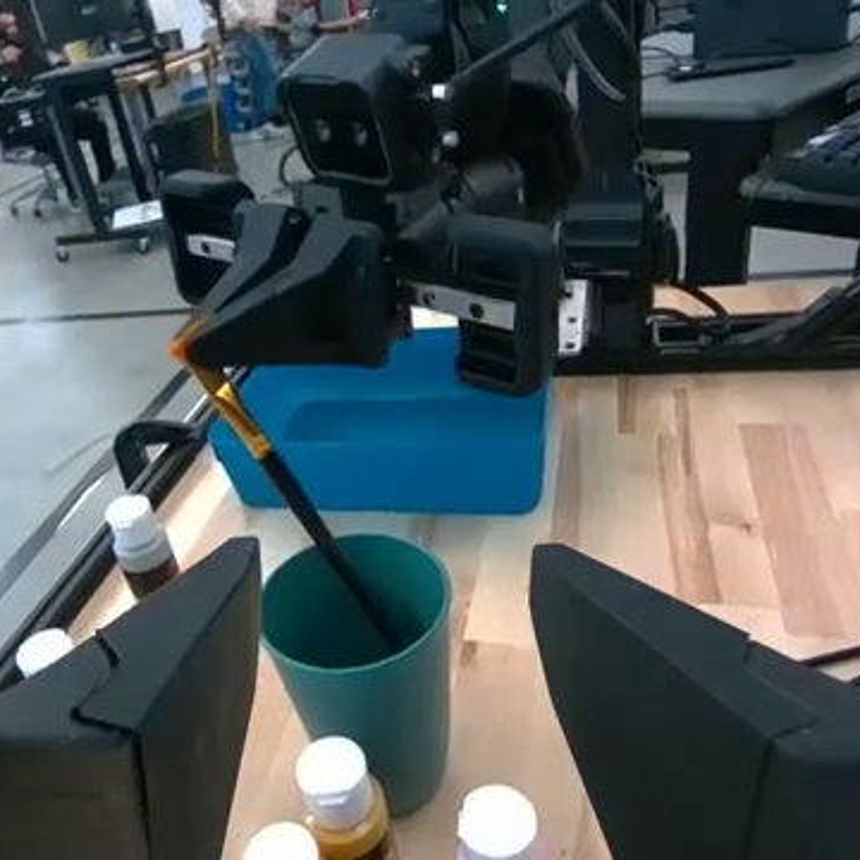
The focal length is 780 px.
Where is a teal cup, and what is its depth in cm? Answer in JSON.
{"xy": [376, 701], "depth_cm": 32.0}
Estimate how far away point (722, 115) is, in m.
0.85
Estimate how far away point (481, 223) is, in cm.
26.8
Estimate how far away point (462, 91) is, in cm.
30.6
